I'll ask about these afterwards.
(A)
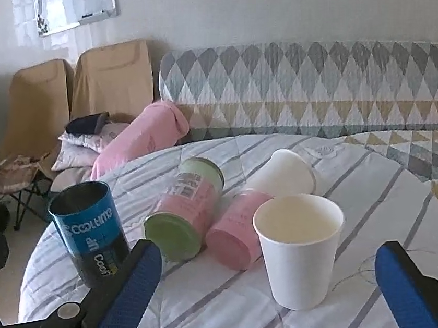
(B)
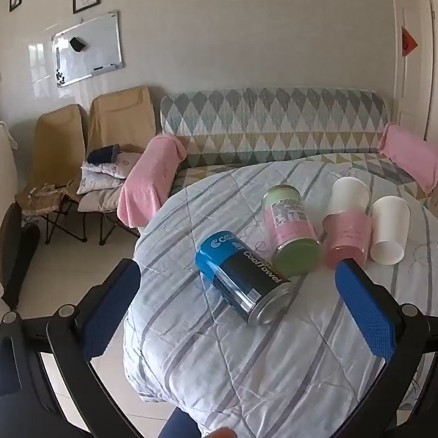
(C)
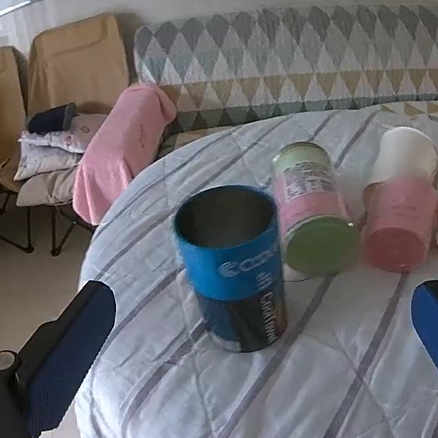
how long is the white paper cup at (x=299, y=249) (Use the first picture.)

Somewhere around 10.2 centimetres.

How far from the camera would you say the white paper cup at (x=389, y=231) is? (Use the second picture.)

The depth is 26.9 centimetres.

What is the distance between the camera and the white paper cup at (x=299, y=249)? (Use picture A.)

Roughly 22.2 centimetres.

